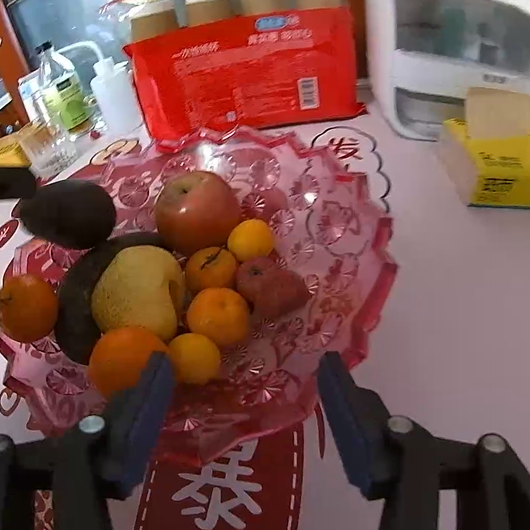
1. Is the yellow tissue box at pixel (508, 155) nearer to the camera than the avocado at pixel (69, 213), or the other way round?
the avocado
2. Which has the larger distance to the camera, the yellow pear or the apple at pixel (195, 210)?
the apple
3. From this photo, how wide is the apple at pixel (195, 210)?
~6.4 centimeters
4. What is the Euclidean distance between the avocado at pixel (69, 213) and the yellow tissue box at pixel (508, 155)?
~37.2 centimeters
